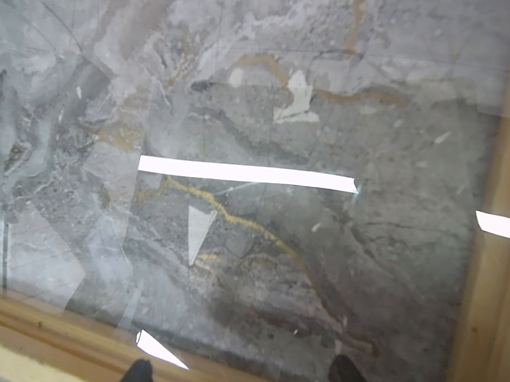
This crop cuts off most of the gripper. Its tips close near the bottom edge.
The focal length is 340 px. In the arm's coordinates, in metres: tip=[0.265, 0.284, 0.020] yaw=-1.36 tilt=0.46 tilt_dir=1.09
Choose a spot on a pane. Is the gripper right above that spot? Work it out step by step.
Pane: at (53, 30)
Going straight down, the gripper lands at: (254, 341)
Error right in the picture ≈ -0.074 m
Error up in the picture ≈ 0.094 m
Picture right, in the arm's axes = (cos(yaw), sin(yaw)) = (cos(-1.36), sin(-1.36)) = (0.209, -0.978)
Picture up, in the arm's axes = (-sin(yaw), cos(yaw)) = (0.978, 0.209)
Move = error right × picture right + error up × picture up = -0.074 × (0.209, -0.978) + 0.094 × (0.978, 0.209) = (0.076, 0.092) m
Goal = tip + move = (0.265, 0.284) + (0.076, 0.092) = (0.341, 0.376) m
Length of the move = √(0.076² + 0.092²) = 0.119 m
Lined up (within 0.02 m)? 0.119 ≥ 0.02, so no
